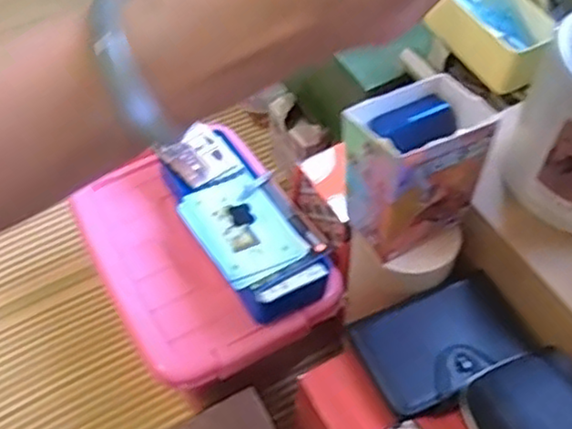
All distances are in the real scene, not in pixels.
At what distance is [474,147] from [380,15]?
0.191 meters

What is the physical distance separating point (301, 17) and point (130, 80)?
0.068m

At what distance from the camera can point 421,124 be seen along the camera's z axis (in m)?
0.427

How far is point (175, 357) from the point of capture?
578 mm

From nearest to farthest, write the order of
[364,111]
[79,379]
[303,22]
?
[303,22] → [364,111] → [79,379]

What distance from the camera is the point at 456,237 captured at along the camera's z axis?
1.574ft

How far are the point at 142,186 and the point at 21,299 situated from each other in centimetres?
21.8

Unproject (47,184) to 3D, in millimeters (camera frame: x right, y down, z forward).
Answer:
(-100, -13, 274)

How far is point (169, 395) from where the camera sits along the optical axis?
2.260 ft

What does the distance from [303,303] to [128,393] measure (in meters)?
0.245

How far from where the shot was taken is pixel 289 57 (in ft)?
0.819

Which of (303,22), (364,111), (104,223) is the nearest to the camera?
(303,22)

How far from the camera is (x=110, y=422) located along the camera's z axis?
69.6 centimetres

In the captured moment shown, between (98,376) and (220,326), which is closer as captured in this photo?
(220,326)

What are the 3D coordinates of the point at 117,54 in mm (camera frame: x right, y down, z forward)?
(-63, -60, 246)

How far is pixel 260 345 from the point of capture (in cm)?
57.7

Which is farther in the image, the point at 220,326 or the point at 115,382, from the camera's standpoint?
the point at 115,382

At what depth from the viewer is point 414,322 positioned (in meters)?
0.466

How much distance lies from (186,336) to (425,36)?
0.359 m

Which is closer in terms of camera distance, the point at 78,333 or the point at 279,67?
the point at 279,67

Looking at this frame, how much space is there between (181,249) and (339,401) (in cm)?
24.3

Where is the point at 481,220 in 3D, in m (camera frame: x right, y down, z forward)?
(0.133, 0.004, 0.468)

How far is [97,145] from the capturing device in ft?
0.862
